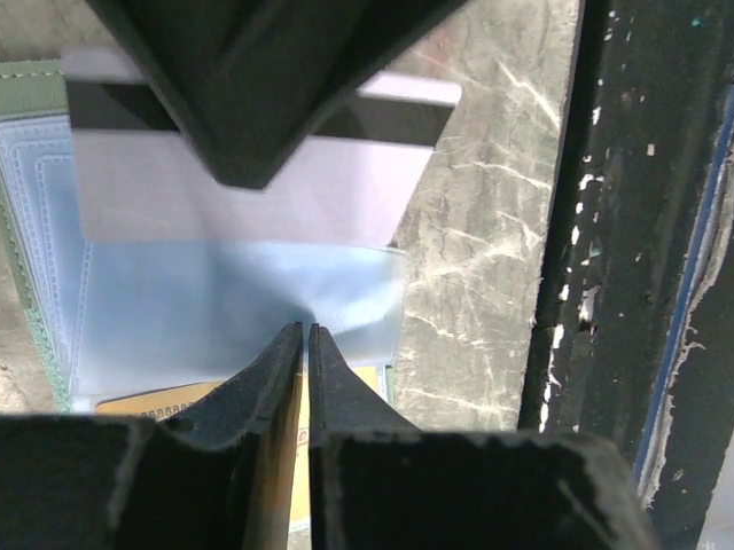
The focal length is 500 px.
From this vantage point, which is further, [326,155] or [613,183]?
[613,183]

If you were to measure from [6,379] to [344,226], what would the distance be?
0.342ft

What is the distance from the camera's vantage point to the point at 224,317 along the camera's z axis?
0.139 metres

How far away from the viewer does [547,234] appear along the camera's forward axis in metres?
0.185

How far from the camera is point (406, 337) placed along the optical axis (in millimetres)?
175

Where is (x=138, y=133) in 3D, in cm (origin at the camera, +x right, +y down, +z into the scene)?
(-5.0, -3.1, 10.5)

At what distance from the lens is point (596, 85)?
171 mm

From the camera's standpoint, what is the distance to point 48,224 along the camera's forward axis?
11.8 centimetres

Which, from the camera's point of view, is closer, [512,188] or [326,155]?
[326,155]

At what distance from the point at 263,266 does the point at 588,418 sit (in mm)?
165

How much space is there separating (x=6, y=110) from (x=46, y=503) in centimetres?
11.9

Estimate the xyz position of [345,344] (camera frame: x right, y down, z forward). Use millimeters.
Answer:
(-7, 22, 161)

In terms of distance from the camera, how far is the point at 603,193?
0.612ft

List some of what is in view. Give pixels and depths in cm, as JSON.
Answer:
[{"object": "silver card", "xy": [127, 195], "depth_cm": 11.5}]

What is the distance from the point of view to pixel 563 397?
21.3 centimetres

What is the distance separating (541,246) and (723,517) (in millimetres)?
219

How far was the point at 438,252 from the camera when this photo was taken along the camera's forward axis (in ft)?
0.555

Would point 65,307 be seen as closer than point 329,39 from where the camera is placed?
No
